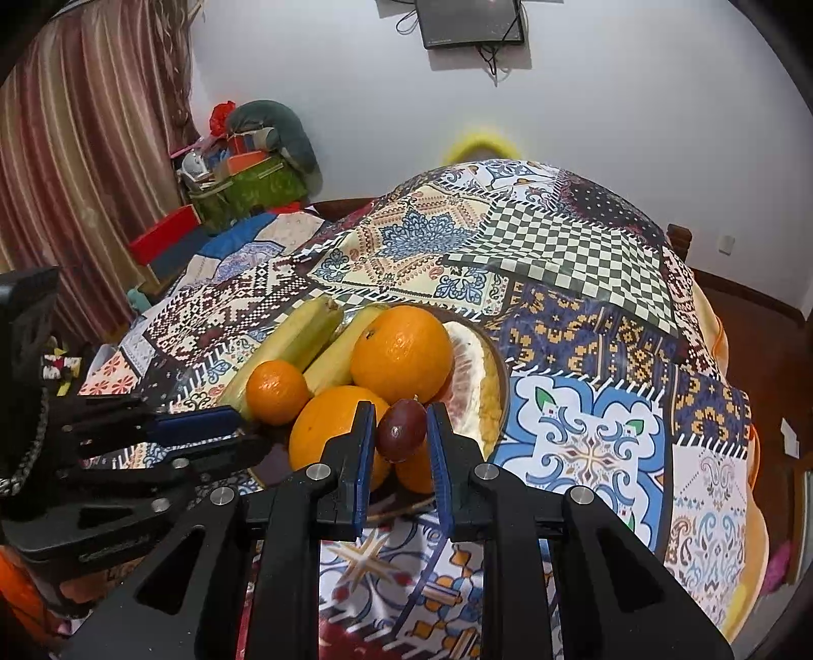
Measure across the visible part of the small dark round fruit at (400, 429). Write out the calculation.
True span ~ 1.9 cm
Opposite edges: (384, 413), (418, 447)
Apparent span = sqrt((418 - 384)**2 + (447 - 413)**2) = 48 px
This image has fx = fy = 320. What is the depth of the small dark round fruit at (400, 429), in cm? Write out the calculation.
Distance = focal length * true span / apparent span = 320 * 1.9 / 48 = 12.7 cm
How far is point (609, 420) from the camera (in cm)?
17.2
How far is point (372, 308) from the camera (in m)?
0.250
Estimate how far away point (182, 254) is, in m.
0.901
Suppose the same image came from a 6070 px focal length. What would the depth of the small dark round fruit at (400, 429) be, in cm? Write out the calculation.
Distance = focal length * true span / apparent span = 6070 * 1.9 / 48 = 240.3 cm
